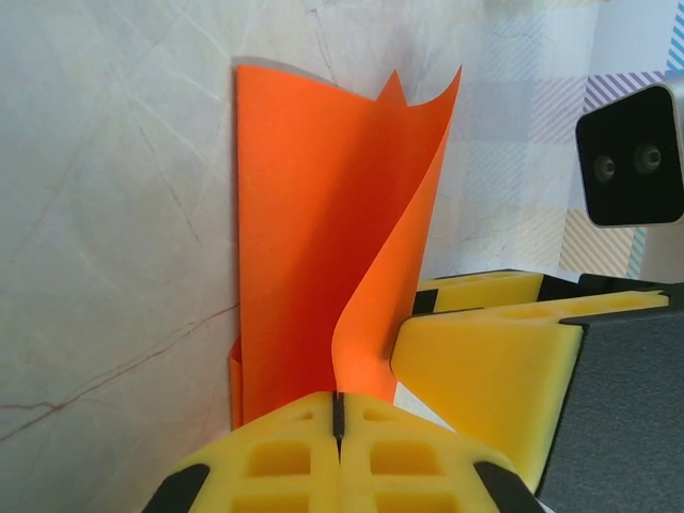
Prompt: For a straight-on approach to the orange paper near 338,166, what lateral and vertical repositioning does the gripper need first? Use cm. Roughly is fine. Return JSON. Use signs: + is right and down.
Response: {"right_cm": 0, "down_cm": -5}

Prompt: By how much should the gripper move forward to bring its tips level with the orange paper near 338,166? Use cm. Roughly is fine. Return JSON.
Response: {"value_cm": 4}

